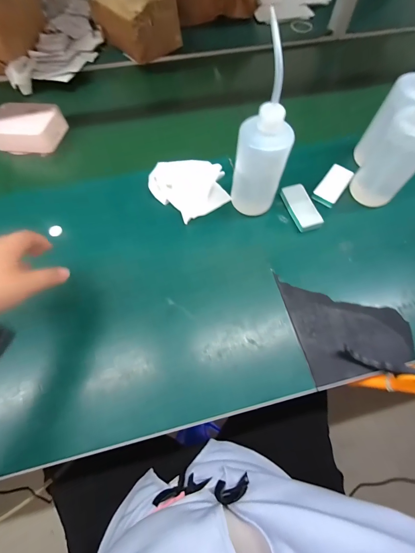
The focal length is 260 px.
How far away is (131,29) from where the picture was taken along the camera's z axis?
0.605 m

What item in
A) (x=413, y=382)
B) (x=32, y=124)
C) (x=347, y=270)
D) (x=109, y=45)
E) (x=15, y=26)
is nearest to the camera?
(x=413, y=382)

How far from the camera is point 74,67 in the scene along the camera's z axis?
0.642 meters

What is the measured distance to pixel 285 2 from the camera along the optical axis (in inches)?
32.10

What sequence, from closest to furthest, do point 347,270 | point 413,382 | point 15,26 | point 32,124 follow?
point 413,382, point 347,270, point 32,124, point 15,26

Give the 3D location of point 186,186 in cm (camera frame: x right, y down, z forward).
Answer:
(-3.8, -17.0, 48.8)

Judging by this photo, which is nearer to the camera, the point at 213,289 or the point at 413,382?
the point at 413,382

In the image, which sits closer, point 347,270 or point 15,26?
point 347,270

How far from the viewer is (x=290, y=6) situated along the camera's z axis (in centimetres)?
81.3

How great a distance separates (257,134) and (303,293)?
24.0 centimetres

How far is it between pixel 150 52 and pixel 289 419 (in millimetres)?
944

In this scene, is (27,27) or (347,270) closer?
(347,270)

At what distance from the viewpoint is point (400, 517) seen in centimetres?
24.7

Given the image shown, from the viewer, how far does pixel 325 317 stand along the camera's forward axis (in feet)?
1.278

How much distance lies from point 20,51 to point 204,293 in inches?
29.88

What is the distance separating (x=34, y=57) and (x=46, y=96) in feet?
0.371

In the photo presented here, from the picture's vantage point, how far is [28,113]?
1.717 ft

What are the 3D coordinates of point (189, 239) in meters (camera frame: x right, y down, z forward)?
(-0.030, -0.065, 0.456)

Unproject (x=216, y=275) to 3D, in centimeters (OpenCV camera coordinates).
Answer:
(1.8, -0.2, 46.2)

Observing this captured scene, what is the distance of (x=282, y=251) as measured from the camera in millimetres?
452

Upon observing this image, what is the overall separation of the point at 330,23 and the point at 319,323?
88.8cm

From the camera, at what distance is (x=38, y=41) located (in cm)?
67.0

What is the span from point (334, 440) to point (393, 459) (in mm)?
158
